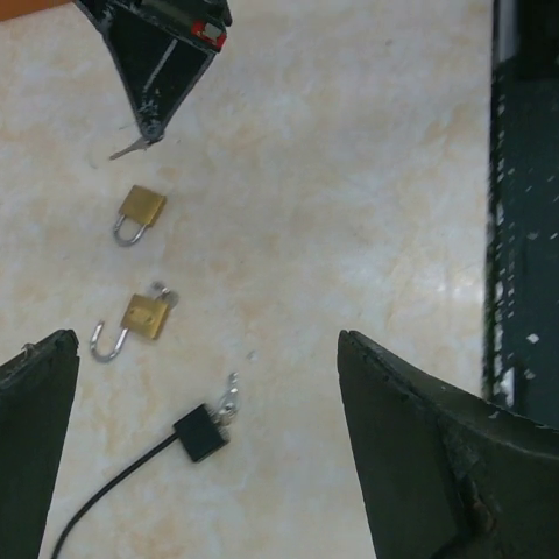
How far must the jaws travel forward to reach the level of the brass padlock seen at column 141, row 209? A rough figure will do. 0.27 m.
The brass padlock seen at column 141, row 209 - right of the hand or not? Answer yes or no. No.
